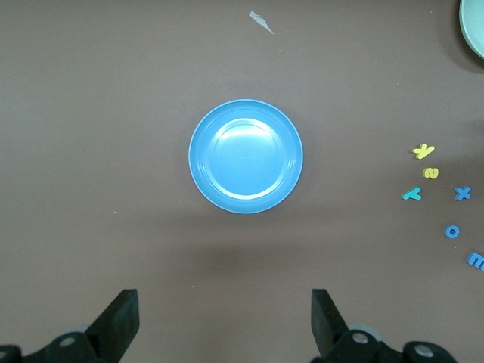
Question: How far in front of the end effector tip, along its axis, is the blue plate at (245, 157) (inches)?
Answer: approximately 14.4 in

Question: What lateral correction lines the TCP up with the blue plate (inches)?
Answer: right by 0.5 in

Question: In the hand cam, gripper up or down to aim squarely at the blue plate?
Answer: up

